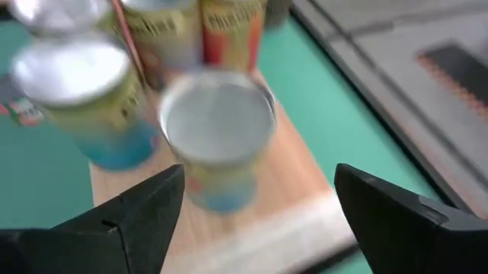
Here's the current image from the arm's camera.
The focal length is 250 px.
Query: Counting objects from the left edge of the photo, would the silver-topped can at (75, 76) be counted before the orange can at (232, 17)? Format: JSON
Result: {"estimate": "yes"}
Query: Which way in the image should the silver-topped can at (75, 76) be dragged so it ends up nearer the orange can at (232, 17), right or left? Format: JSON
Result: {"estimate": "right"}
